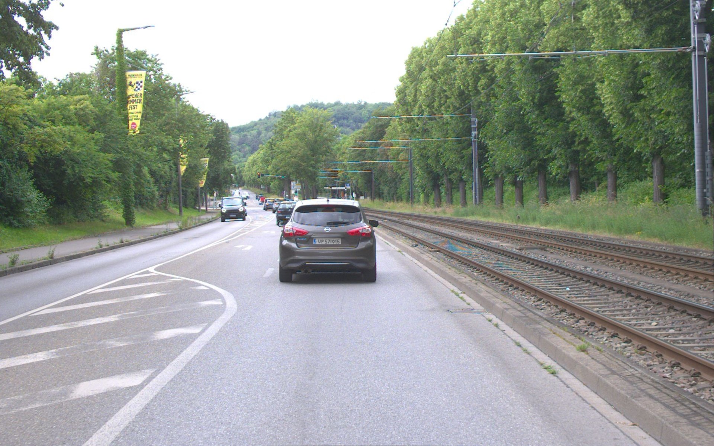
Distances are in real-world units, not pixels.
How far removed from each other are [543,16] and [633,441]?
5922 cm

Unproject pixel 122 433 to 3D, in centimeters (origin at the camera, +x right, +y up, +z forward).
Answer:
(-153, -141, 840)

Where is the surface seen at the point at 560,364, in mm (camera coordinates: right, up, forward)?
(1936, -1360, 11969)

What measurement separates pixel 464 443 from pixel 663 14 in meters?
37.0

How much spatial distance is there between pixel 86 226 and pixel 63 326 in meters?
42.0

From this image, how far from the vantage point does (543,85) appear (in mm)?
65432

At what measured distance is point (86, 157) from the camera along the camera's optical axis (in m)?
56.3

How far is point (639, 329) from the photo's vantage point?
51.9 feet

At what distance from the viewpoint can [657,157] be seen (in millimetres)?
51276

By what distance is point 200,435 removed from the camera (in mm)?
8397

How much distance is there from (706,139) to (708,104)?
4020 millimetres

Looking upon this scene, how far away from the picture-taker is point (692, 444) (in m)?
7.40

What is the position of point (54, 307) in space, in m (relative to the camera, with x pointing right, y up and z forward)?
(-4.44, -1.31, 18.86)

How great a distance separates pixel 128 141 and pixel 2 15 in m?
31.9

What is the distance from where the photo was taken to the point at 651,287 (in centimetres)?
2201

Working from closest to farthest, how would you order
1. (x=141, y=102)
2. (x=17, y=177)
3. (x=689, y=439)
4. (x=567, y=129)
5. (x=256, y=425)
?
(x=689, y=439) < (x=256, y=425) < (x=17, y=177) < (x=567, y=129) < (x=141, y=102)

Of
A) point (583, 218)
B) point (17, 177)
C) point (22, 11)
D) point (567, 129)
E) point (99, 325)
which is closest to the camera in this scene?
point (99, 325)

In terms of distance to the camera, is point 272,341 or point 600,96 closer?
point 272,341

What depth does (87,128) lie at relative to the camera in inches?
2219

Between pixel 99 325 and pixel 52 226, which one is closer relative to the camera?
pixel 99 325

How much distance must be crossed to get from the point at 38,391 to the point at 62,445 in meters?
2.29

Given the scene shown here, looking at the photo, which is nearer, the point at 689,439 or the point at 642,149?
the point at 689,439

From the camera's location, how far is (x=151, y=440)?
26.8 ft
